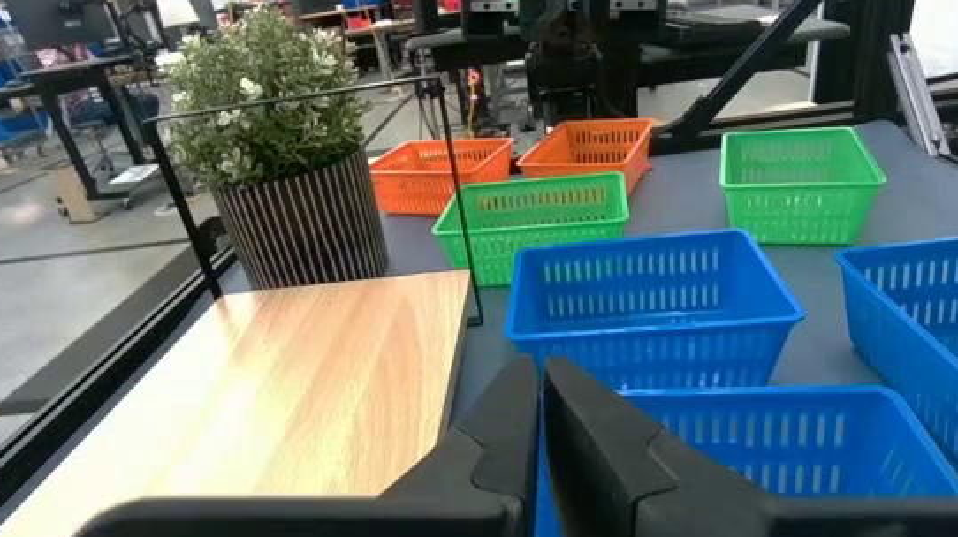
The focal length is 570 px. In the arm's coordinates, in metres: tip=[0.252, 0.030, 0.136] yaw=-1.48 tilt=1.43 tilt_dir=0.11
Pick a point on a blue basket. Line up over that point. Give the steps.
Blue basket: pixel (944, 297)
Where the gripper would land: below the image
Gap right in the image: about 0.278 m
Gap up in the image: about 0.246 m
Image right, in the arm's axes = (cos(yaw), sin(yaw)) = (cos(-1.48), sin(-1.48)) = (0.091, -0.996)
Image up, in the arm's axes = (-sin(yaw), cos(yaw)) = (0.996, 0.091)
Move = gap right * image right + gap up * image up = 0.278 * (0.091, -0.996) + 0.246 * (0.996, 0.091) = (0.270, -0.255) m
Target = tip + move = (0.252, 0.030) + (0.270, -0.255) = (0.522, -0.225) m
Length of the move = sqrt(0.270^2 + (-0.255)^2) = 0.371 m
Lined up to begin with (within 0.02 m)? 0.371 >= 0.02, so no
